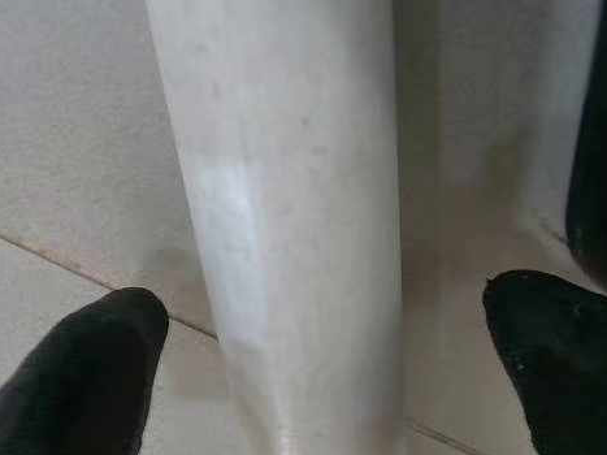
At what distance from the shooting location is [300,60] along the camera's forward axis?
6.8 centimetres

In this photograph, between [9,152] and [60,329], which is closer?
[60,329]

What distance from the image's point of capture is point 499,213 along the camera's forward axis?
0.11 metres

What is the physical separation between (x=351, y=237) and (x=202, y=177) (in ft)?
0.08

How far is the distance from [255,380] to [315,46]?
56 mm

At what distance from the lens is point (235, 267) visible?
83mm

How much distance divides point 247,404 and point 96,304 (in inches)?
1.30

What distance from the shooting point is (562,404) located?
0.07 metres

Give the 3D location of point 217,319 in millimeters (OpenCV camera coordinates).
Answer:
(-15, 17, 94)

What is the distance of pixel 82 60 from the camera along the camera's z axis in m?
0.10

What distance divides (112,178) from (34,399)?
0.177 ft

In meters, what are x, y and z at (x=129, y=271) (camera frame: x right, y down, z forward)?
(-0.038, 0.010, 0.114)

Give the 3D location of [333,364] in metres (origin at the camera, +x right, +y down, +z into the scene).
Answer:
(0.005, 0.023, 0.087)

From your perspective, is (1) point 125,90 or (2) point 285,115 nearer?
(2) point 285,115

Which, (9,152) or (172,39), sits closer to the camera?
(172,39)

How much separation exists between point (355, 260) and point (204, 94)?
1.29 inches

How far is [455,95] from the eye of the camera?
9.7 centimetres

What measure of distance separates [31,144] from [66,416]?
2.44 inches

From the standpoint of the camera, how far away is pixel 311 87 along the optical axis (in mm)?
69

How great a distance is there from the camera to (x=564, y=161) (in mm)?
102

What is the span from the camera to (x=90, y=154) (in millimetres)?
103
